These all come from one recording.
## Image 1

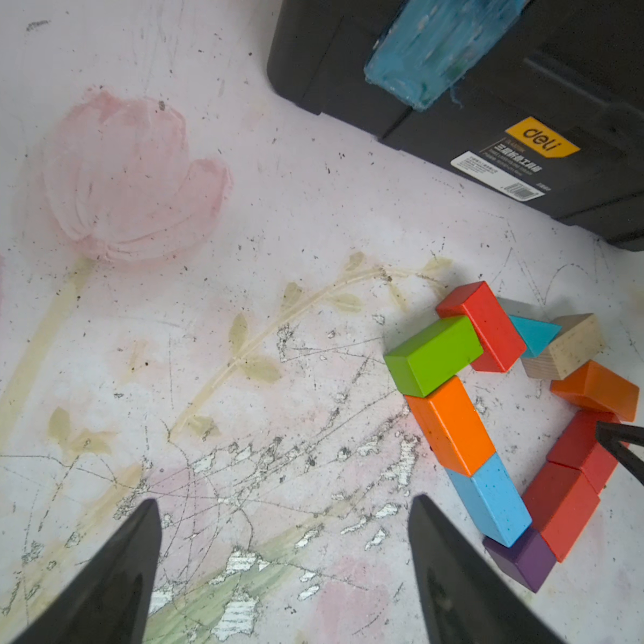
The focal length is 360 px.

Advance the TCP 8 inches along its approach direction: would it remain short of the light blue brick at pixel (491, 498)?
No
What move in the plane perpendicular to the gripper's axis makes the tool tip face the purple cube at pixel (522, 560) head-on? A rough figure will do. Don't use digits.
Right seven inches, then down seven inches
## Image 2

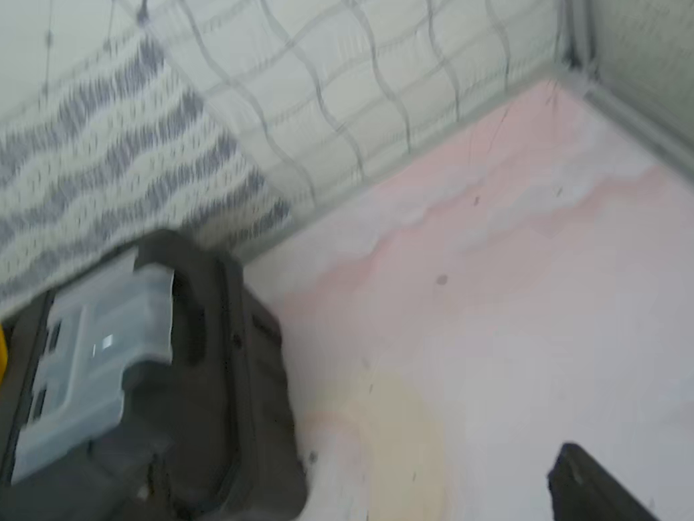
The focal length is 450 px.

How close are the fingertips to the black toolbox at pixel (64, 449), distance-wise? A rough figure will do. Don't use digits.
Ten inches
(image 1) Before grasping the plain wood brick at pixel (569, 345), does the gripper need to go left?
No
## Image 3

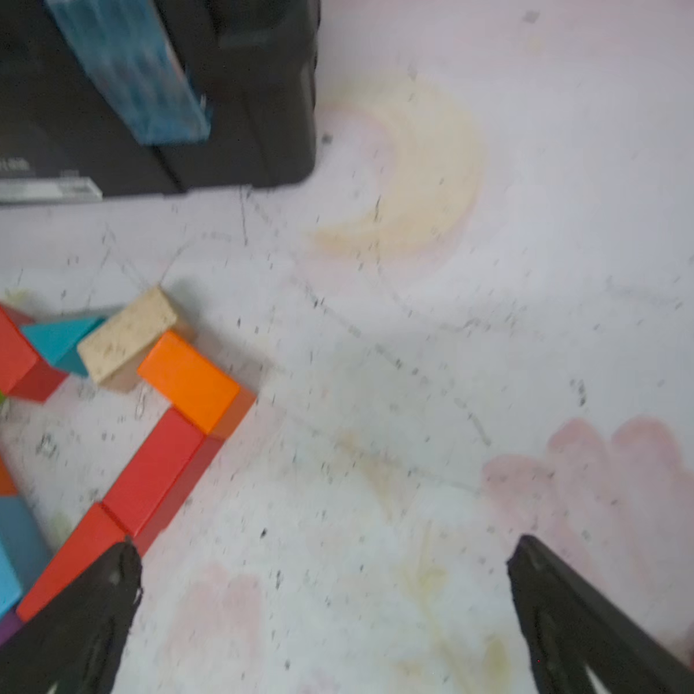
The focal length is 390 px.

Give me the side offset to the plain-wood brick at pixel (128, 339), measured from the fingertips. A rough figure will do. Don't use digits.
Left five inches
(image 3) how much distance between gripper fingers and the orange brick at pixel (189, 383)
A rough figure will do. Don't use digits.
Six inches
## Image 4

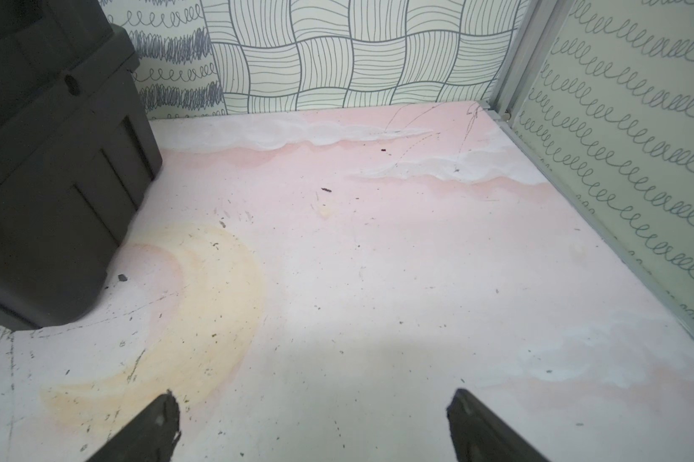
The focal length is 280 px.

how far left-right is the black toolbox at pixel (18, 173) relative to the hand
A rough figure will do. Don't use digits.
Left six inches
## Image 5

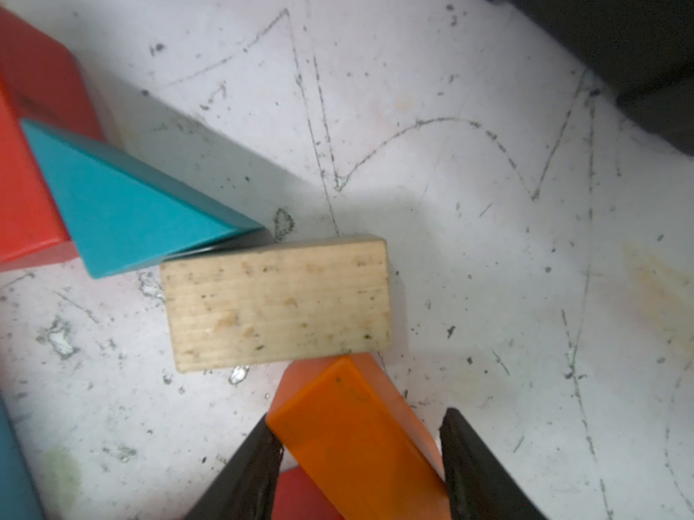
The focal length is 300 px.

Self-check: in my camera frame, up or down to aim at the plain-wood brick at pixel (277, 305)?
Up
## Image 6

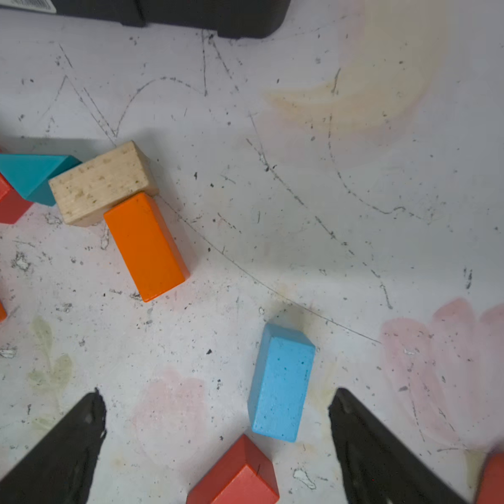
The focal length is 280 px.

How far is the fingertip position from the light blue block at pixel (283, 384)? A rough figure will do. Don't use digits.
Four inches
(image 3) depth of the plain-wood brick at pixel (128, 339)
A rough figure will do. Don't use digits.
Nine inches
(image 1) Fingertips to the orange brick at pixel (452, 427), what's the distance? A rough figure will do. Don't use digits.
Eight inches
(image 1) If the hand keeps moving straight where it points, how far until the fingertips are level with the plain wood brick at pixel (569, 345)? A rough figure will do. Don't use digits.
Seven inches
